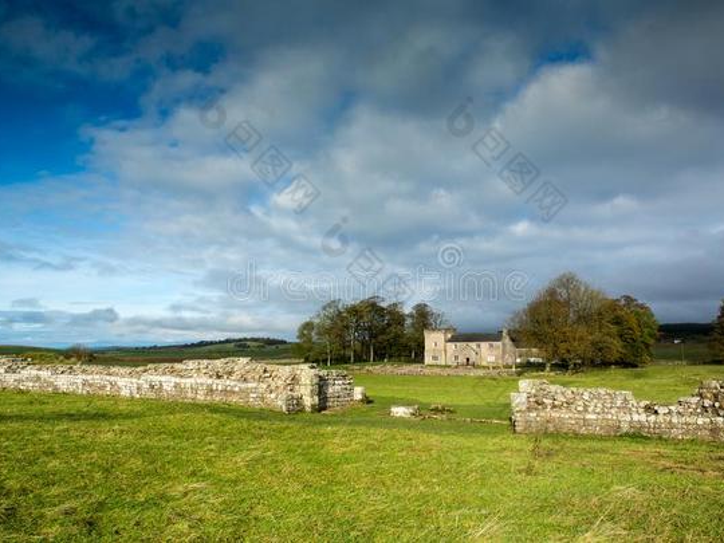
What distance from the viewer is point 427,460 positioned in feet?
34.8

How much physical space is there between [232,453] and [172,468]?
4.93 ft

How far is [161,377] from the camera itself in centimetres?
2359

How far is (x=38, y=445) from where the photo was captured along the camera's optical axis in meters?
10.4

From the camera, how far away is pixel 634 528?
21.6 feet

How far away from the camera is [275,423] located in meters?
15.4

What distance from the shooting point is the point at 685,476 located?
9.72 m

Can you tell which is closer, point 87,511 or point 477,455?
point 87,511

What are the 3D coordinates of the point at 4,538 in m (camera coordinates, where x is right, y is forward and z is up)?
(-4.14, 5.89, -3.10)

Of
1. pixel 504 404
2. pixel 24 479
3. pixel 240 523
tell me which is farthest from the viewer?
pixel 504 404

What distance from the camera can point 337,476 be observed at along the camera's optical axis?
923 centimetres

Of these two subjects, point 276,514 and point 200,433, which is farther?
point 200,433

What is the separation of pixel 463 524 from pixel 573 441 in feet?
29.4

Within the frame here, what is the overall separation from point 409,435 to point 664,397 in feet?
56.9

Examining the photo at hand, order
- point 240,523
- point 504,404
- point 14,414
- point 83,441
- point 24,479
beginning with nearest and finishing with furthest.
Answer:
point 240,523, point 24,479, point 83,441, point 14,414, point 504,404

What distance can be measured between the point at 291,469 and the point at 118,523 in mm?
3534

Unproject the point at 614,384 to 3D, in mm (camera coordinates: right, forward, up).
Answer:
(19038, 36693, -8508)

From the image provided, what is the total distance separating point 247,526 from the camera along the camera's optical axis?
21.6 ft

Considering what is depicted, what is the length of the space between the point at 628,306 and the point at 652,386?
168ft

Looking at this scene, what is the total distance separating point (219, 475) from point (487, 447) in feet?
22.5

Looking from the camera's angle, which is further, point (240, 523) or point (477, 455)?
point (477, 455)

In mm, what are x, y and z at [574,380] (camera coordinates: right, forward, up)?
(18936, 43511, -9703)

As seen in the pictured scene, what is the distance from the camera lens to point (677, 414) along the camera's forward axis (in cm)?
1490
